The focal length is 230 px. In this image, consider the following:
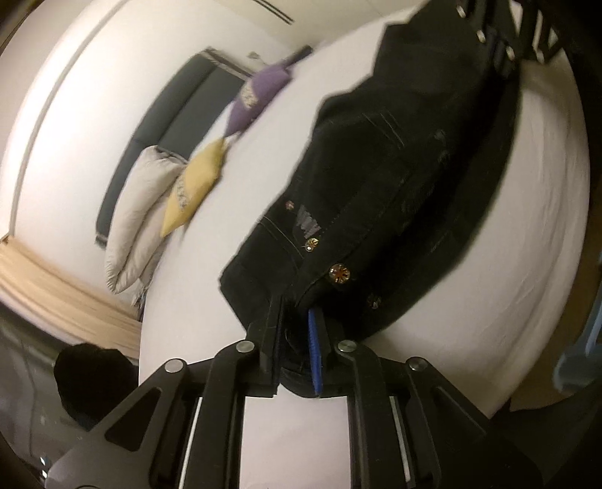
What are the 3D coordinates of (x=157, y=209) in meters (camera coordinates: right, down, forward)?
(-0.857, -0.231, 1.289)

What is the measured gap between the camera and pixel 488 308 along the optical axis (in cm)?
11.7

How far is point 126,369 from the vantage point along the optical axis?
1157mm

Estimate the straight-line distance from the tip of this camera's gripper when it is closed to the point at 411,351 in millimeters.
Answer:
99

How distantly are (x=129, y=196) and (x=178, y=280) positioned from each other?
2.793ft

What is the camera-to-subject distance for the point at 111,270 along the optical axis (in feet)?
4.042

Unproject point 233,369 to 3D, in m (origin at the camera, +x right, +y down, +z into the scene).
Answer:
(-0.020, 0.041, 0.068)

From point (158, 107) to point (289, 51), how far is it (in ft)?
4.661

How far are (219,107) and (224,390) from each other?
210.0 cm

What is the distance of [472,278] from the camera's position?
134mm

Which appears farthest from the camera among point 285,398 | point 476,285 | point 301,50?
point 301,50

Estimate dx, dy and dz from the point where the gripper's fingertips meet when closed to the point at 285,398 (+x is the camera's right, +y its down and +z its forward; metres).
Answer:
(-0.009, 0.142, 0.100)

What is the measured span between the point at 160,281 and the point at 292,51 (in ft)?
7.872

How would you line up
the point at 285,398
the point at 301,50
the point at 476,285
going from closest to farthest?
the point at 476,285 → the point at 285,398 → the point at 301,50

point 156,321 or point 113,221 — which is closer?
point 156,321

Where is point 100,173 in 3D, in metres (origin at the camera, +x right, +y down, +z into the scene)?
(-1.756, -0.656, 1.516)

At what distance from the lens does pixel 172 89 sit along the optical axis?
146.4 centimetres

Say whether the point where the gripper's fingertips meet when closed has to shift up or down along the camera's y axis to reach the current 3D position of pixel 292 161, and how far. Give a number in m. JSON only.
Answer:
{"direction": "up", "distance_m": 0.219}

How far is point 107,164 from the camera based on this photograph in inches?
60.04

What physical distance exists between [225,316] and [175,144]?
1.773 meters

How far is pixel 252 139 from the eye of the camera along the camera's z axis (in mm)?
882

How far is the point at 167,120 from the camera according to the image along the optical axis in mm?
1554

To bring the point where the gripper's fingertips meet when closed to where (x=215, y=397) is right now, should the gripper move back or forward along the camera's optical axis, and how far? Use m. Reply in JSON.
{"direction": "back", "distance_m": 0.076}

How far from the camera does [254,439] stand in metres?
0.226

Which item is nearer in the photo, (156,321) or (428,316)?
(428,316)

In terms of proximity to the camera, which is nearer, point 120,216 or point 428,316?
point 428,316

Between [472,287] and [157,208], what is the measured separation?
1.546 meters
